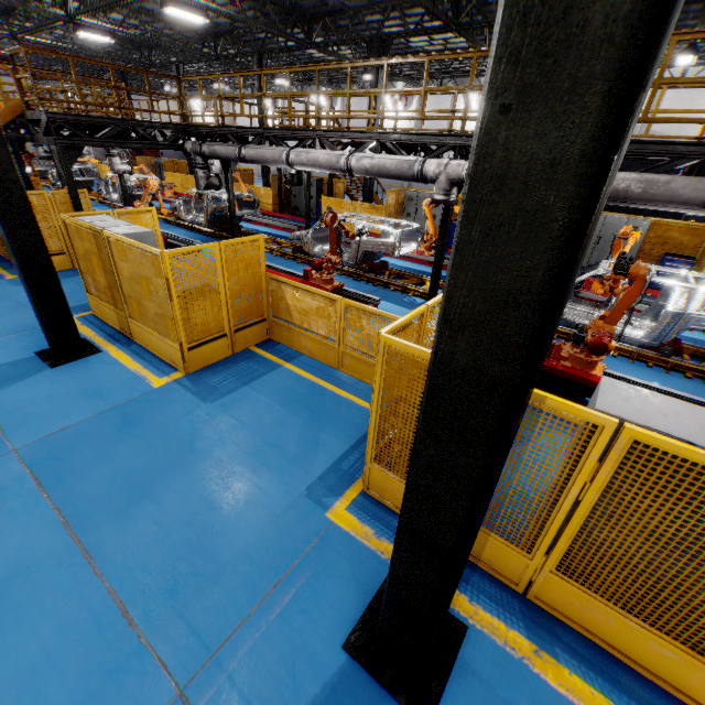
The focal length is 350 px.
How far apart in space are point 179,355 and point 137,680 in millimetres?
4666

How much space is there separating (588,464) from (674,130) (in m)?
29.6

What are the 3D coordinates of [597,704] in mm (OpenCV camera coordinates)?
(1990, 2857, 2861)

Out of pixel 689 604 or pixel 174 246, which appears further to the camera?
pixel 174 246

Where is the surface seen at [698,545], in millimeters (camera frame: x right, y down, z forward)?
(2536, 1415, 2580)

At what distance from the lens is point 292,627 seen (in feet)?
10.5

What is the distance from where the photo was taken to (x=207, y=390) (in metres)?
6.14

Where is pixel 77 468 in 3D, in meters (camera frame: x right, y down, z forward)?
(-3.55, 1.50, 4.56)

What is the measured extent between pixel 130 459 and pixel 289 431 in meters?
2.13

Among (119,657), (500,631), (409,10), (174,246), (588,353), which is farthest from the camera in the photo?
(409,10)

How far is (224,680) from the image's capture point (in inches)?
112

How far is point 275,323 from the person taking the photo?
25.0ft

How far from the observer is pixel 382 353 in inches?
137

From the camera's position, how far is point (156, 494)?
430 cm

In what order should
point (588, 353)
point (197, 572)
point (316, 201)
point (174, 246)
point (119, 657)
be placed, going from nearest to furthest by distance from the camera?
point (119, 657) < point (197, 572) < point (588, 353) < point (174, 246) < point (316, 201)

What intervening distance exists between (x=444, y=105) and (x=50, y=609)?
115ft

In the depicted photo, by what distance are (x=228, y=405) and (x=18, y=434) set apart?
9.31 ft

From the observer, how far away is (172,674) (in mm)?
2867

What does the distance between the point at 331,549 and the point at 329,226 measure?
24.1ft

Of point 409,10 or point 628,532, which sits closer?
point 628,532

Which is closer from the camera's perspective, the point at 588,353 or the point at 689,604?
the point at 689,604

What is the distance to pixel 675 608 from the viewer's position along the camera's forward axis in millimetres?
2701

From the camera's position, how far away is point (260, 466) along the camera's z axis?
4.77 metres
